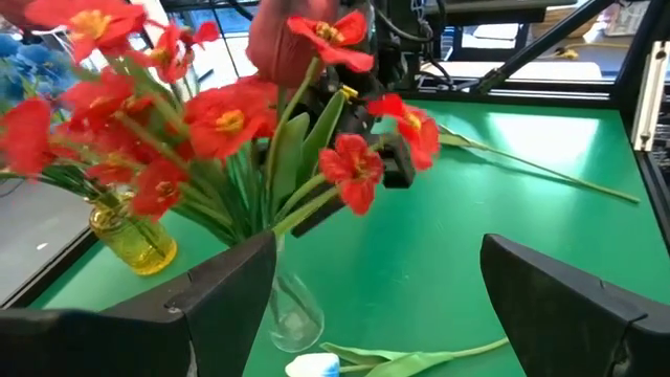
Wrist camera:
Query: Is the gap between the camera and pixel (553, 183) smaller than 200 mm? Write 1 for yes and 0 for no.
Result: 0
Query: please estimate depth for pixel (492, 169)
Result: Pixel (492, 169) lies at roughly 517 mm from the camera.
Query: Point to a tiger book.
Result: I don't see any tiger book in this image.
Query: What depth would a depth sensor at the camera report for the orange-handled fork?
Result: I can't find the orange-handled fork in this picture.
